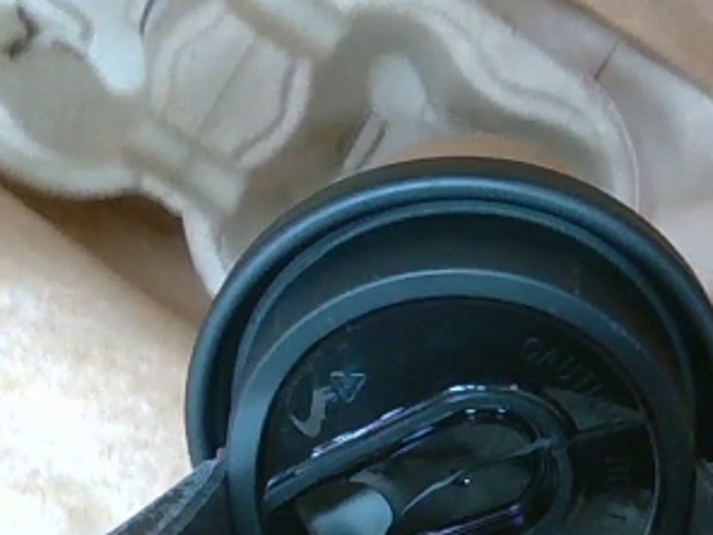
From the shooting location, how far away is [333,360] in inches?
5.02

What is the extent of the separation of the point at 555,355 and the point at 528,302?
0.01 metres

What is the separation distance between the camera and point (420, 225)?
0.13 metres

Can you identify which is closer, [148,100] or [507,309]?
[507,309]

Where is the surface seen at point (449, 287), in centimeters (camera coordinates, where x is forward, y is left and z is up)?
(11.9, -1.2, -0.3)

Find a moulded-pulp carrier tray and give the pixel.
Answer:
(145, 3)

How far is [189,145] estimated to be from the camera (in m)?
0.25

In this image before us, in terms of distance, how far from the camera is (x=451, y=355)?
0.413 ft

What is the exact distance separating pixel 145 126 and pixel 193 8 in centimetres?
3.2

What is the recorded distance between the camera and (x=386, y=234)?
12.9cm

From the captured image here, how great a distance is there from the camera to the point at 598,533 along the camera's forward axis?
13.3 centimetres

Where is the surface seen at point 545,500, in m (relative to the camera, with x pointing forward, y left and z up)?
(0.128, -0.027, -0.033)

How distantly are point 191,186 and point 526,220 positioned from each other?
0.14m

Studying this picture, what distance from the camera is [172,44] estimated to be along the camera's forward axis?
0.820 ft

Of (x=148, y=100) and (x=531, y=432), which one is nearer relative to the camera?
(x=531, y=432)

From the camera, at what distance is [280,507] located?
0.13 meters

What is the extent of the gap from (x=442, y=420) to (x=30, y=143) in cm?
16.0

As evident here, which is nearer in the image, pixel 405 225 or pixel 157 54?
pixel 405 225
